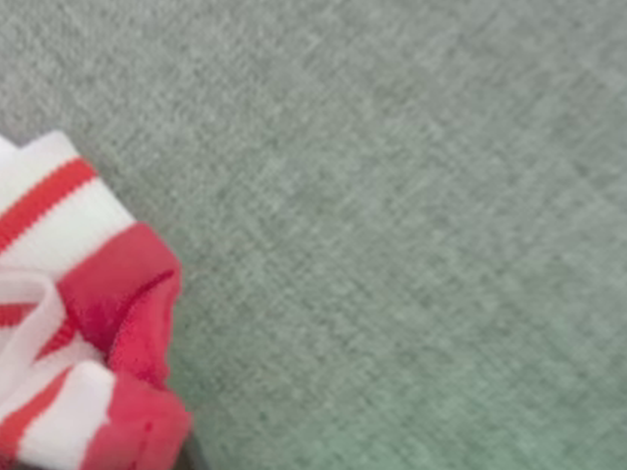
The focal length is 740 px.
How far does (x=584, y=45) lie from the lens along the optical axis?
0.110 m

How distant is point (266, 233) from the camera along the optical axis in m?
0.097

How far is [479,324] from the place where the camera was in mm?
101

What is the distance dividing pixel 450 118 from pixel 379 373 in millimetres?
34

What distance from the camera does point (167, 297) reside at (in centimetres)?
8.9

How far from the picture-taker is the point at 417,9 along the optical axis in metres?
0.106

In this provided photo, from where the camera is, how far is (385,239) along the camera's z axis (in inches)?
3.95

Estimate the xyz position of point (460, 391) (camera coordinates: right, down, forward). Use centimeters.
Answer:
(1.7, 2.0, 9.9)

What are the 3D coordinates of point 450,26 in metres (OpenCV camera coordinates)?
(0.017, -0.027, 0.107)

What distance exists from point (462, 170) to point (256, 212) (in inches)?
1.04

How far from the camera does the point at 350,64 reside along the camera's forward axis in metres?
0.103

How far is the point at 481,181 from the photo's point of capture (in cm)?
10.4

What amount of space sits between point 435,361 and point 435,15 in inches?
1.77

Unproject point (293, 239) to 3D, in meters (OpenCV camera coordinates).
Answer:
(-0.003, 0.001, 0.098)

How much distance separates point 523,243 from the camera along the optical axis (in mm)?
104
